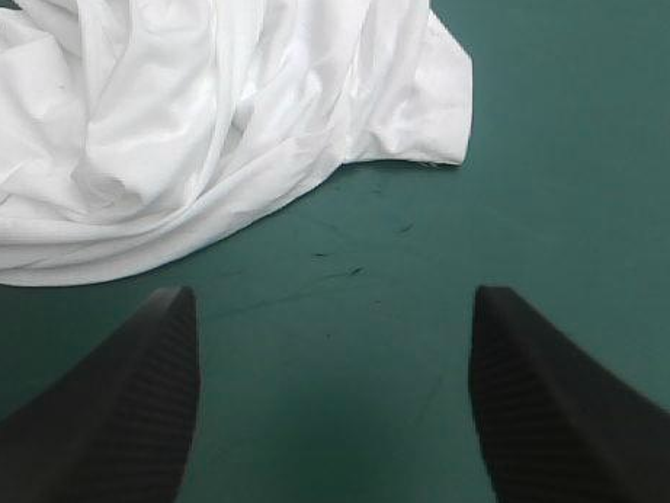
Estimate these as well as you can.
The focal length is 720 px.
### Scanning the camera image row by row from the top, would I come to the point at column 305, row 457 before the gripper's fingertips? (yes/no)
No.

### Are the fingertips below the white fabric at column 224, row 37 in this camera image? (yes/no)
Yes.

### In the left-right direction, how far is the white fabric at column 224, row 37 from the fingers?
Left by 2.0 in.

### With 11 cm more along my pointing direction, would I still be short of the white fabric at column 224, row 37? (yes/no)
Yes.

